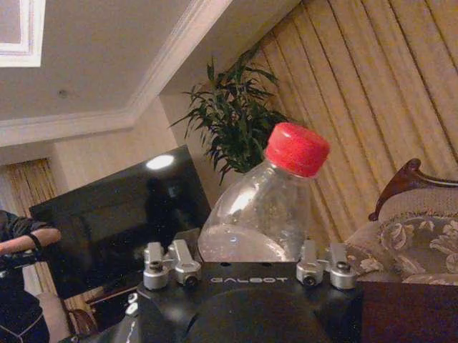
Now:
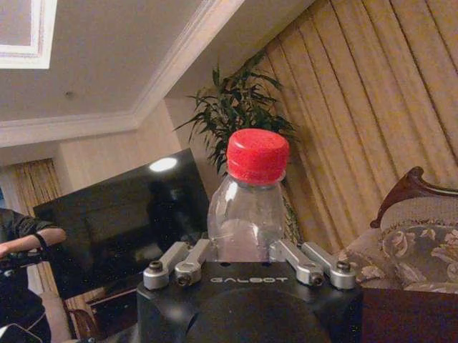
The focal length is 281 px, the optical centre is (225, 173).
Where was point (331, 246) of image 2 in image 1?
[330, 240]
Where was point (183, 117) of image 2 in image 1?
[178, 113]
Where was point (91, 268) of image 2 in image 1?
[90, 267]
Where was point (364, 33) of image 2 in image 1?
[359, 24]
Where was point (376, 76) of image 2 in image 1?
[372, 68]
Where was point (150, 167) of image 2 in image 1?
[147, 165]
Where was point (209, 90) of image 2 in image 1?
[204, 85]
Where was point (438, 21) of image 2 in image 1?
[433, 11]
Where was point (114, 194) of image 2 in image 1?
[111, 193]
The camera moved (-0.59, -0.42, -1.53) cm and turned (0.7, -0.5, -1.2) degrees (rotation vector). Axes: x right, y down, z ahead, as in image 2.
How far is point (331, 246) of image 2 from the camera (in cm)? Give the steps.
Match in image 1: (330, 240)
Lens distortion: small
Corrected for the turn = (330, 240) rotated by (-0.7, 0.5, 1.2) degrees = (332, 246)
Parallax in x = 332 − 331 = 1 px, too small to triangulate
Depth by eye ≈ 264.3 cm
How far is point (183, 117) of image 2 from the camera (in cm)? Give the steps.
Match in image 1: (178, 113)
Lens distortion: small
Corrected for the turn = (178, 113) rotated by (-0.7, 0.5, 1.2) degrees = (182, 116)
Parallax in x = 182 − 183 = -1 px, too small to triangulate
Depth by eye ≈ 300.4 cm
